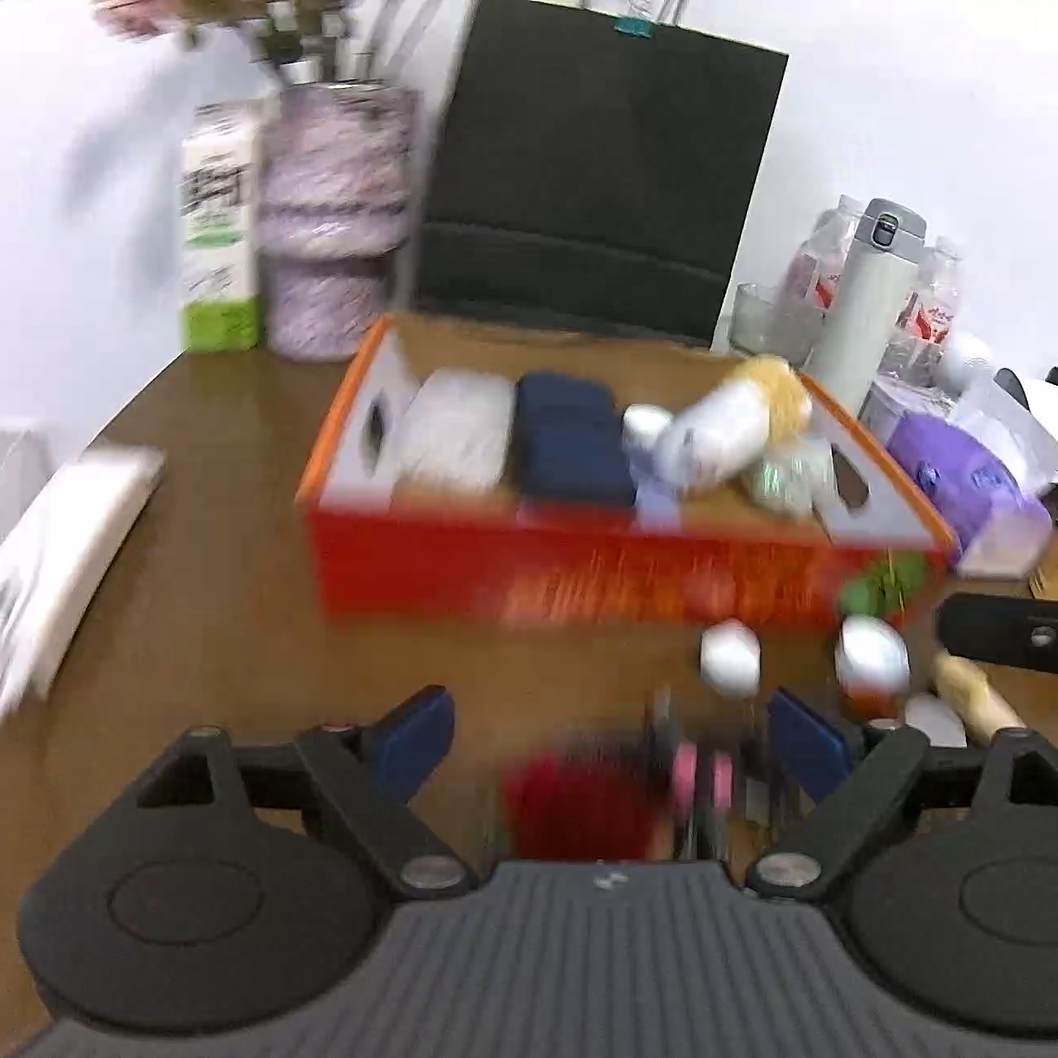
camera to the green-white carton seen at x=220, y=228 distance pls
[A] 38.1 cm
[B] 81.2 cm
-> [A]
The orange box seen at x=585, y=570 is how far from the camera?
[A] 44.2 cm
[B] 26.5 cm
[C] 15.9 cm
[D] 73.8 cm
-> [B]
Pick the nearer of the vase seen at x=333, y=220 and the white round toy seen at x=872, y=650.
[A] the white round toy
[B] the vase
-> [A]
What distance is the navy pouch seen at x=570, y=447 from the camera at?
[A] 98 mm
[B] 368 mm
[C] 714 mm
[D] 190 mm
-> [B]
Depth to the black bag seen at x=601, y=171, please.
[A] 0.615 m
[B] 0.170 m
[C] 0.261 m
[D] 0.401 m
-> [D]
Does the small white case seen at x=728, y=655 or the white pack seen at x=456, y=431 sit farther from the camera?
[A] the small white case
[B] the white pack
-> [B]
